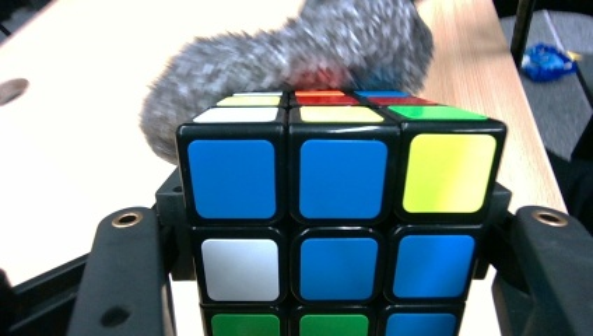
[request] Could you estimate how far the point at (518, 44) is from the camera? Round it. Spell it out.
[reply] Twenty-nine centimetres.
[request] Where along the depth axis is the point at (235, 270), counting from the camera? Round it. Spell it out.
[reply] Seven centimetres.
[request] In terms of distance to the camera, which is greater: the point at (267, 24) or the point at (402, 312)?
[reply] The point at (267, 24).
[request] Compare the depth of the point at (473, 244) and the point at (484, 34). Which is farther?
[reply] The point at (484, 34).
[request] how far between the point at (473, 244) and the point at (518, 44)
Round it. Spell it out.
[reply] Thirty-two centimetres.
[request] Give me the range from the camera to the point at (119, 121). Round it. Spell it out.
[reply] Twenty-eight centimetres.
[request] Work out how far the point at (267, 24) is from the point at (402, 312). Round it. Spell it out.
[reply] Thirty-five centimetres.
